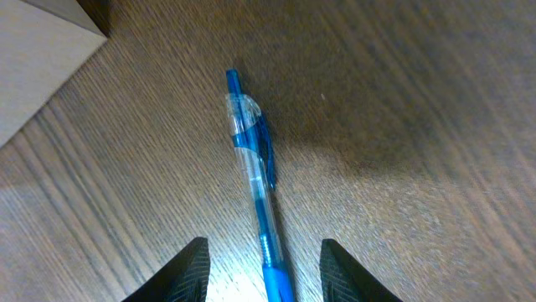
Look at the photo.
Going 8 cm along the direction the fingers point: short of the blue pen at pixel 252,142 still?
no
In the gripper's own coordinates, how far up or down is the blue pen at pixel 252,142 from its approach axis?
2.5 cm up
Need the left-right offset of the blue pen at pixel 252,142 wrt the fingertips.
0.6 cm to the left
